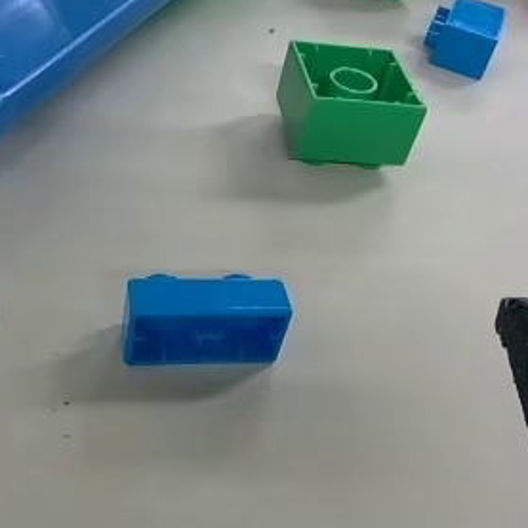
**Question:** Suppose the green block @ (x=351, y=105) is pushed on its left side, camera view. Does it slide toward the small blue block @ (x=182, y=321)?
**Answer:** No

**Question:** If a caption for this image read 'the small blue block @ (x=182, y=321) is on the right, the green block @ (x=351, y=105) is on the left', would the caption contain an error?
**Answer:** Yes

